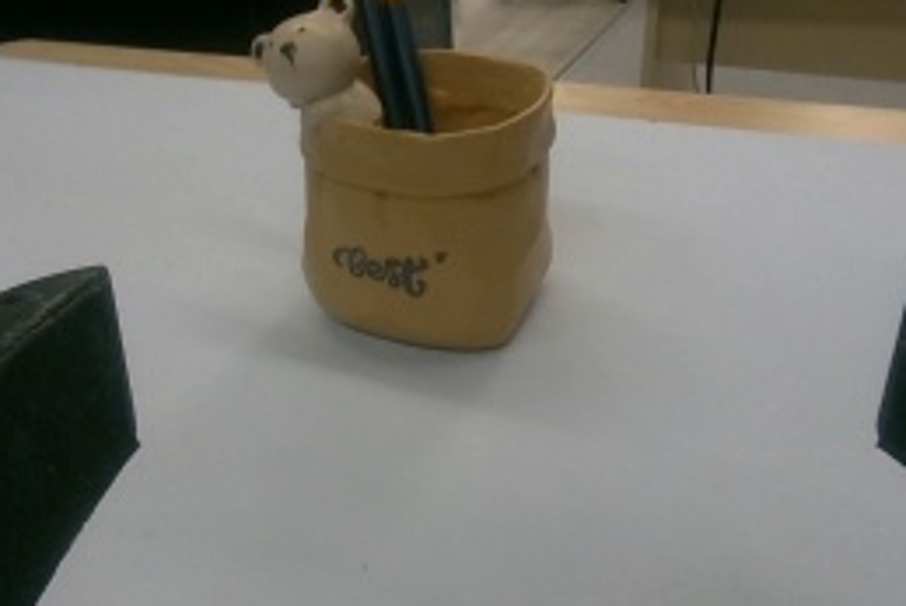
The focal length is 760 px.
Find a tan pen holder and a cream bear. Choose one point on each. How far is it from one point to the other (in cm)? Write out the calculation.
Tan pen holder: at (428, 246), depth ≈ 22.5 cm
Cream bear: at (306, 54), depth ≈ 20.7 cm
Gap across the image ≈ 6.1 cm
Depth gap = 22.5 - 20.7 = 1.8 cm
Straight-line distance = sqrt(gap across the image^2 + depth gap^2) = sqrt(6.1^2 + 1.8^2) = 6.4 cm
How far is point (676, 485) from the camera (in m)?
0.20
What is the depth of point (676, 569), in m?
0.18
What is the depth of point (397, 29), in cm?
24.4
